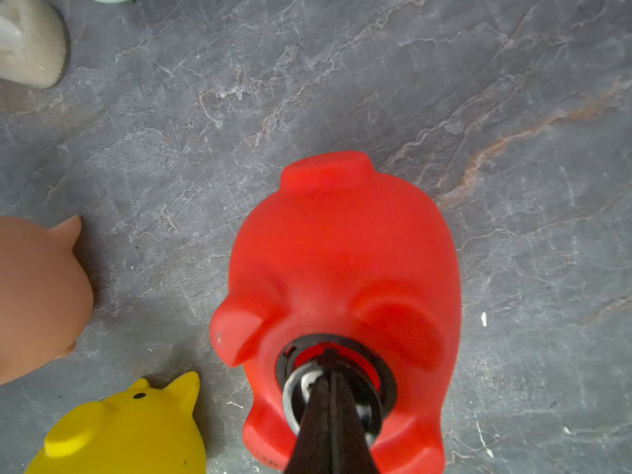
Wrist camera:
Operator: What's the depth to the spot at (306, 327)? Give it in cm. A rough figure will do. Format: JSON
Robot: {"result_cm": 9}
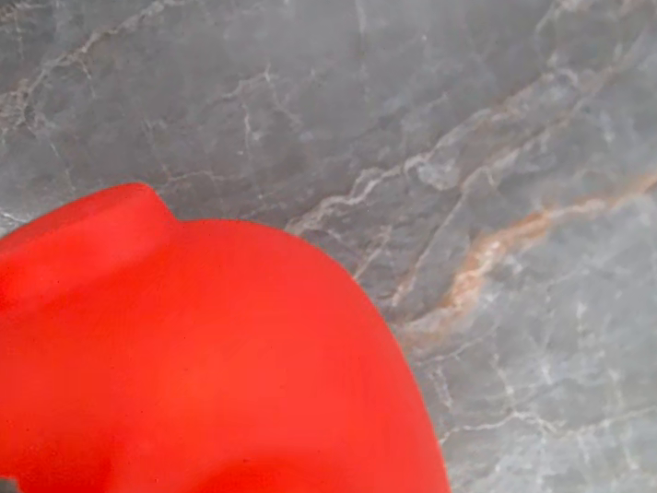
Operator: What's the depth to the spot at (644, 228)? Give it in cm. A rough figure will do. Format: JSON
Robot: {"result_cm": 18}
